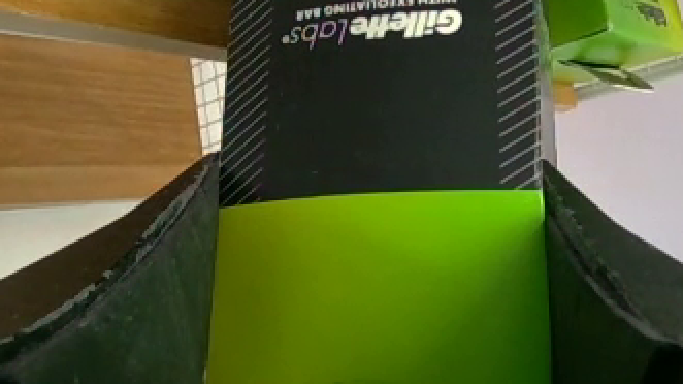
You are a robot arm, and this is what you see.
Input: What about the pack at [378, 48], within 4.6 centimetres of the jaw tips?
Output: Yes.
